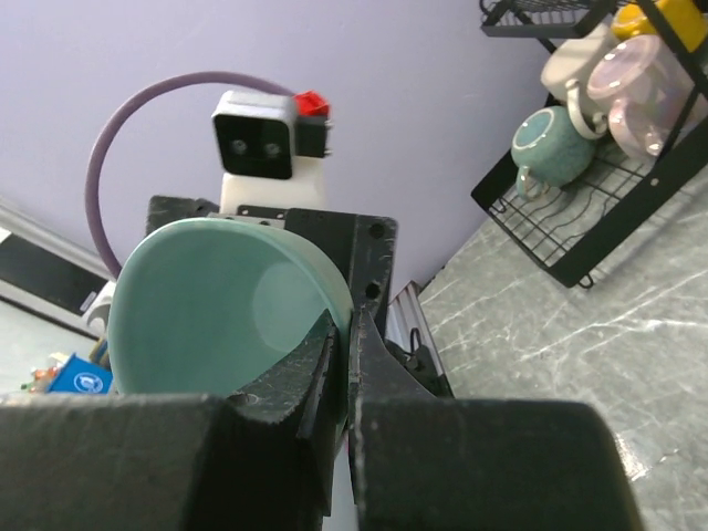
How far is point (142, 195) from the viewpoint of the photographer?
789 mm

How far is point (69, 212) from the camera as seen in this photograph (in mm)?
791

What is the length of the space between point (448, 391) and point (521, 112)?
504 mm

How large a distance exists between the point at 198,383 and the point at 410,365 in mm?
589

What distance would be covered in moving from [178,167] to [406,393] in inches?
31.33

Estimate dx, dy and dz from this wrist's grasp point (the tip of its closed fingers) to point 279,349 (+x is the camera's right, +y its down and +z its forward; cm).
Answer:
(-3.0, 1.8, 3.6)

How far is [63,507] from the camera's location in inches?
1.15

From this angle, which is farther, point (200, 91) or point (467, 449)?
point (200, 91)

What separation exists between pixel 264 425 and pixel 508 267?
0.700m

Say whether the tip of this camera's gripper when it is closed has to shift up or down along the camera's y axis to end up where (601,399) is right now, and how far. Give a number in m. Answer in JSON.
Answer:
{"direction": "down", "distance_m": 0.127}

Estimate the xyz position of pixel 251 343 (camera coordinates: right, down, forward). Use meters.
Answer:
(-0.047, 0.034, 0.184)

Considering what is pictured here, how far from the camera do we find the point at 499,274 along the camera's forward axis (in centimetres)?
71.0

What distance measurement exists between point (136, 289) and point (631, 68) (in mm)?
547

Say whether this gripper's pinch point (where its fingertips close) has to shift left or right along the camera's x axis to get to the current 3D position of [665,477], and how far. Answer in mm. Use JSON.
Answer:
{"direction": "right", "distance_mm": 271}

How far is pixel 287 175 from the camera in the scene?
0.244 meters

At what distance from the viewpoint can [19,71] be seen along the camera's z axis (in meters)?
0.677

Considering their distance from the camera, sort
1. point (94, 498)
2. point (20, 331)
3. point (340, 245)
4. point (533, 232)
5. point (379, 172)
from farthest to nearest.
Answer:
point (20, 331)
point (379, 172)
point (533, 232)
point (340, 245)
point (94, 498)

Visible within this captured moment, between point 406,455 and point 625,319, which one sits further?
point 625,319

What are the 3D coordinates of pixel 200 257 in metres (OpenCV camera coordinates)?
(-0.059, -0.002, 0.158)

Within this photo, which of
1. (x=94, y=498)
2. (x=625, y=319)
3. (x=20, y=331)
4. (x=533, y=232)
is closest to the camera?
(x=94, y=498)

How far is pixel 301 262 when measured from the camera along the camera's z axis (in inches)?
5.01

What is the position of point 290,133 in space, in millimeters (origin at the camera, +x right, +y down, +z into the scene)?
(-37, -67, 224)

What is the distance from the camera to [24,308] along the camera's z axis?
2691mm

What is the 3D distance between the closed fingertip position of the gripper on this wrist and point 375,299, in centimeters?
6.5

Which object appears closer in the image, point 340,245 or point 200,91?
point 340,245

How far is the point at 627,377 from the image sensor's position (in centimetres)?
44.9

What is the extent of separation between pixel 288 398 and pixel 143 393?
106 millimetres
